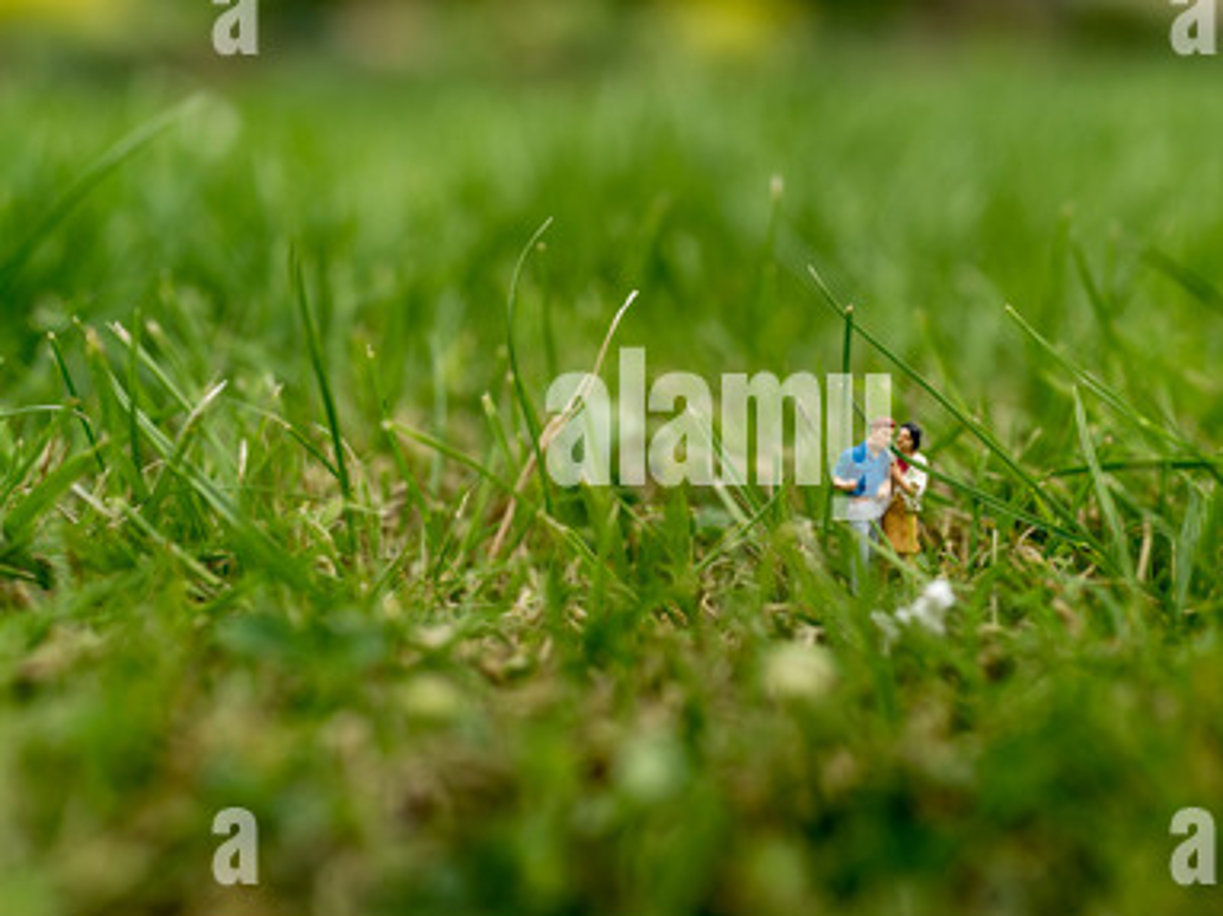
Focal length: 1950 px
length (the miniature figurine at [866, 483]) (cm) = 2
